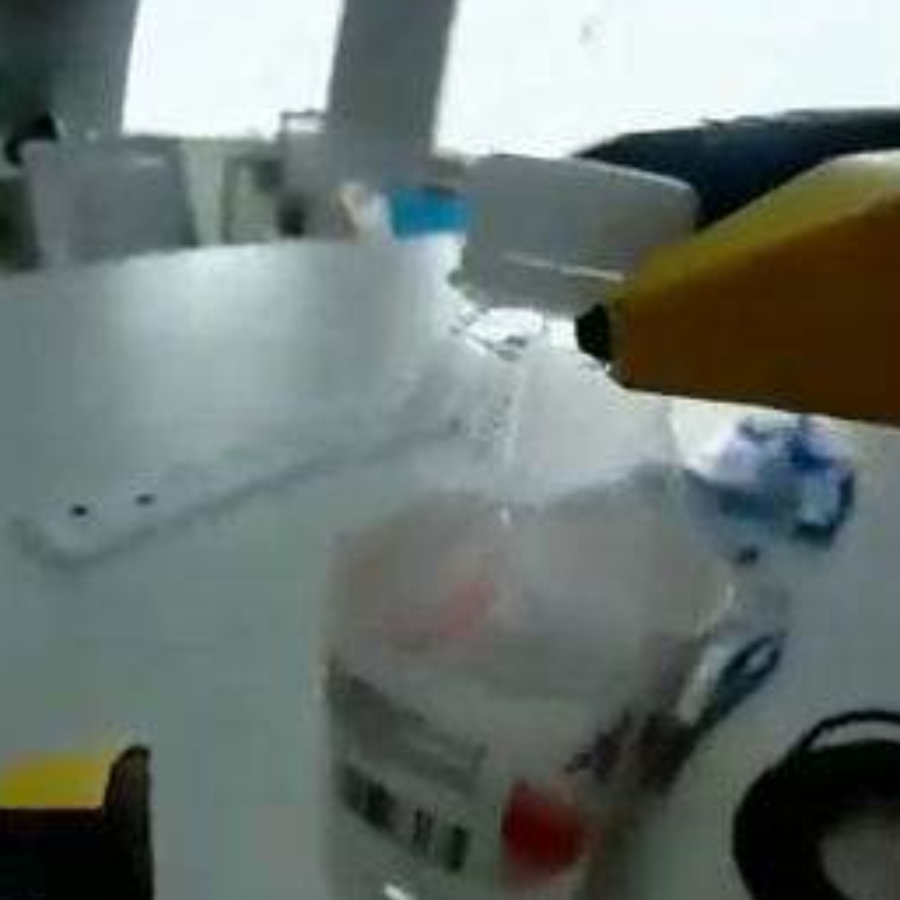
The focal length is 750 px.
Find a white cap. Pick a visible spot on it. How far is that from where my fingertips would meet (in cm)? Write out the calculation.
Where the fingertips would meet: pixel (494, 724), depth ~ 12.4 cm
White cap: pixel (562, 222), depth ~ 9.4 cm
Ahead = object depth - fingertip depth = 9.4 - 12.4 = -3.0 cm
Right of the fingertips ~ 0.9 cm
Down from the fingertips ~ -7.8 cm
Distance = sqrt(ahead**2 + right**2 + down**2) = sqrt((-3.0)**2 + 0.9**2 + (-7.8)**2) = 8.4 cm
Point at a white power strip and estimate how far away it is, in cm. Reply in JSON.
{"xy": [194, 495], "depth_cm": 34.8}
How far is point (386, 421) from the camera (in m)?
0.477
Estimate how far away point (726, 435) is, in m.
0.561
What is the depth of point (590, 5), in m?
2.354
